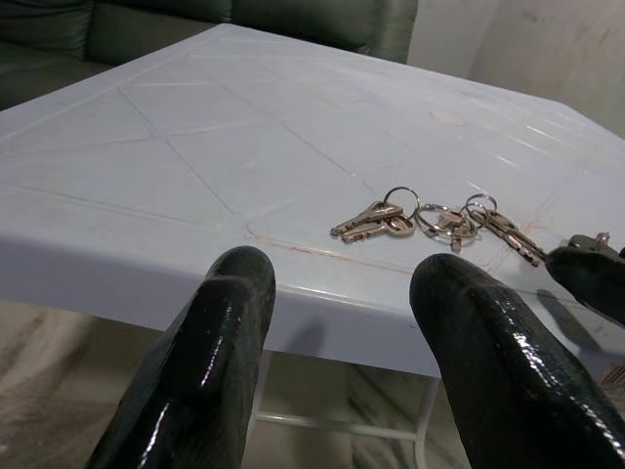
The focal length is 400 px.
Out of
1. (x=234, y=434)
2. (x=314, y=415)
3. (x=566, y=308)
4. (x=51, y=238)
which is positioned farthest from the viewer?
(x=314, y=415)

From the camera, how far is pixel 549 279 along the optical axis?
23.2 centimetres

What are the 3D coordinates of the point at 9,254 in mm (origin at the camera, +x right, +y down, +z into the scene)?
(-132, 9, 169)

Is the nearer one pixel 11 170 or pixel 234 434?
pixel 234 434

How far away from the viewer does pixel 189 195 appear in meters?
0.23

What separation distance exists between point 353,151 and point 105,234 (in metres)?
0.22

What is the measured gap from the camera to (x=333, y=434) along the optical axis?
87.1 cm

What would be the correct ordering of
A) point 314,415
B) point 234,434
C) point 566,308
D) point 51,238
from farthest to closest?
1. point 314,415
2. point 566,308
3. point 51,238
4. point 234,434

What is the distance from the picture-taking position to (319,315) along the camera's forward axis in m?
0.18

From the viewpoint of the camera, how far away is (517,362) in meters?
0.06

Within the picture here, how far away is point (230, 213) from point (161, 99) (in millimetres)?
194

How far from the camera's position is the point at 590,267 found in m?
0.20

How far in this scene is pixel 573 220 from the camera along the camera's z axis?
316 mm

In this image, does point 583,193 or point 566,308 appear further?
point 583,193

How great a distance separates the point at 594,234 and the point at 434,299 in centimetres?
27.7

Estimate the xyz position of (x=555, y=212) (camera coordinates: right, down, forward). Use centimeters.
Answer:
(19.3, -1.8, 32.2)

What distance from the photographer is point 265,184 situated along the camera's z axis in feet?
0.84

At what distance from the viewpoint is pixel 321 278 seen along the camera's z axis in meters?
0.19

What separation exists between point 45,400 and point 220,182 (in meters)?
0.85

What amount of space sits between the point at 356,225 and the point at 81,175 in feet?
0.51

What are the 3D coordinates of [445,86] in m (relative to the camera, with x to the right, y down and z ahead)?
(0.238, -0.276, 0.740)

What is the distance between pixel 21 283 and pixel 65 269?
2.3cm

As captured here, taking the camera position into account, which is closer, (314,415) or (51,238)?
(51,238)
